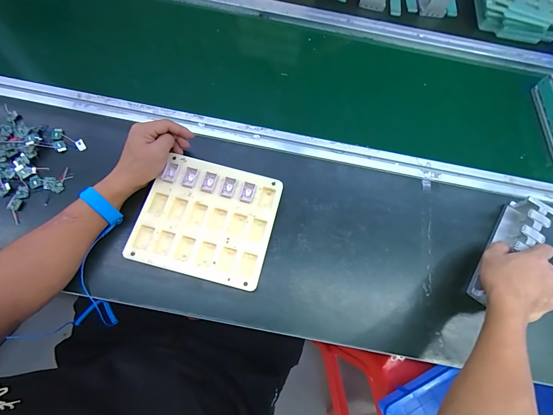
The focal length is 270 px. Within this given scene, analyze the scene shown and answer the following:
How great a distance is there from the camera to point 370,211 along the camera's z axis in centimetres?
46.5

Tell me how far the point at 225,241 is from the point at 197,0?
56.8 cm

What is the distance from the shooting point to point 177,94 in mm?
1029

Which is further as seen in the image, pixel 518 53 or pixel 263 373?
pixel 518 53

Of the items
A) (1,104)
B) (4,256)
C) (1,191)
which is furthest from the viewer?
(1,104)

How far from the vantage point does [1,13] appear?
0.750 meters

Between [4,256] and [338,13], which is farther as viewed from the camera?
[338,13]

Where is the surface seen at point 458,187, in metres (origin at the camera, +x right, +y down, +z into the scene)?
(0.333, -0.037, 0.495)

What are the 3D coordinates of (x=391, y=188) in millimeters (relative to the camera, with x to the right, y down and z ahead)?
(205, -34, 484)

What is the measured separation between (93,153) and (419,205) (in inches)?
22.72

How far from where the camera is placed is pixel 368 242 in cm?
44.5

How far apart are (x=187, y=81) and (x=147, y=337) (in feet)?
2.800

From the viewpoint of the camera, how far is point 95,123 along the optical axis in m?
0.487

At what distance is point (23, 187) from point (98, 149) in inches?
4.87

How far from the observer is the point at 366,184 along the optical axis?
482mm

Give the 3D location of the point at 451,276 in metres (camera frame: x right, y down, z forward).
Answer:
(0.286, 0.112, 0.443)

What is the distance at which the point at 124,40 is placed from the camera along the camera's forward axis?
797mm

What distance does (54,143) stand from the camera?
45.9cm

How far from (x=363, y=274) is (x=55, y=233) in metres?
0.443

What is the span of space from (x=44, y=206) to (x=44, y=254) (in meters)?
0.121

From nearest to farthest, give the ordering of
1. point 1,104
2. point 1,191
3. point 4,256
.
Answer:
1. point 4,256
2. point 1,191
3. point 1,104

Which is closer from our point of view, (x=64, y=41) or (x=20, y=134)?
(x=20, y=134)

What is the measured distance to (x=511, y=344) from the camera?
29.5 cm
